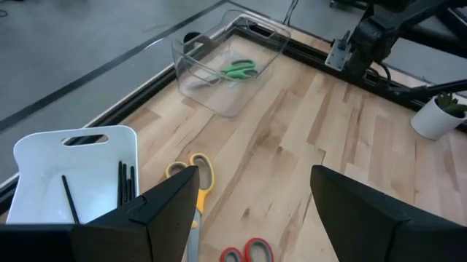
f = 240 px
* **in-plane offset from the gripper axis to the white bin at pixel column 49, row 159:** 27 cm to the left; 9 cm down
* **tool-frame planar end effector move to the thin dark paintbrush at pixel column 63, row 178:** 26 cm to the left; 12 cm down
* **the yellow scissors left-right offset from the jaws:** 7 cm to the left
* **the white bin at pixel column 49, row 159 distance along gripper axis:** 20 cm
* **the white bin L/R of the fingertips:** left
